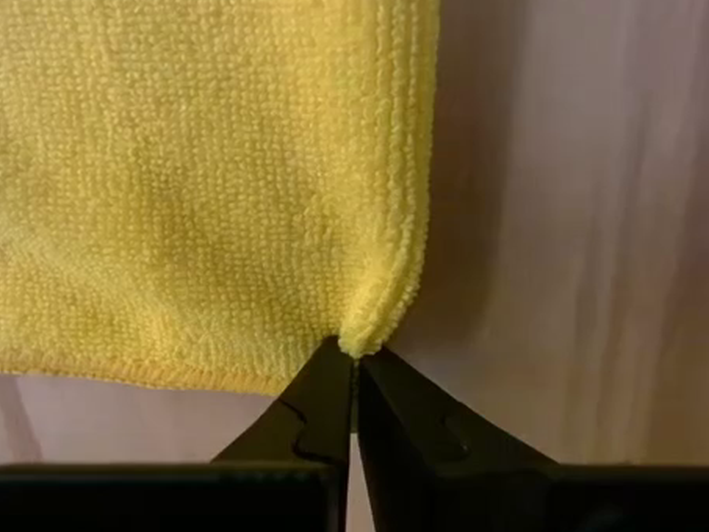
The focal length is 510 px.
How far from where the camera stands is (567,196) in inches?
3.53

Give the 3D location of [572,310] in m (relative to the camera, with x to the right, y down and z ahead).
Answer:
(0.040, 0.008, 0.098)

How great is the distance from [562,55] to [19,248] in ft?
0.360

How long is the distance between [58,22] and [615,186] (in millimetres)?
101

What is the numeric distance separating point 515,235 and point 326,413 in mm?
48

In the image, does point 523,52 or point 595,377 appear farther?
point 595,377

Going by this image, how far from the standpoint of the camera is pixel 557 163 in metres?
0.088

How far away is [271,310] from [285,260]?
11 millimetres

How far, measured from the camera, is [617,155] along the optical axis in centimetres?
8.6

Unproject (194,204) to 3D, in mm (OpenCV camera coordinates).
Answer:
(-31, -12, 96)

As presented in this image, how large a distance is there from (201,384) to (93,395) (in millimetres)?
34

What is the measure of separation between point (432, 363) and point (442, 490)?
0.050 metres

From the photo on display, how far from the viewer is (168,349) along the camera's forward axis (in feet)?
0.354

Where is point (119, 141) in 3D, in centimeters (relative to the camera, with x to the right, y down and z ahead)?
(-4.5, -2.4, 9.3)

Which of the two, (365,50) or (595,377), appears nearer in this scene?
(365,50)

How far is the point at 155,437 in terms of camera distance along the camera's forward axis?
0.405 ft

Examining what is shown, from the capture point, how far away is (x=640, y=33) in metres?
0.079

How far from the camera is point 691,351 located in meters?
0.099

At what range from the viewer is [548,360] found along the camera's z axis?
103mm

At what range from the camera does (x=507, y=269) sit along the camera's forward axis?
9.6cm
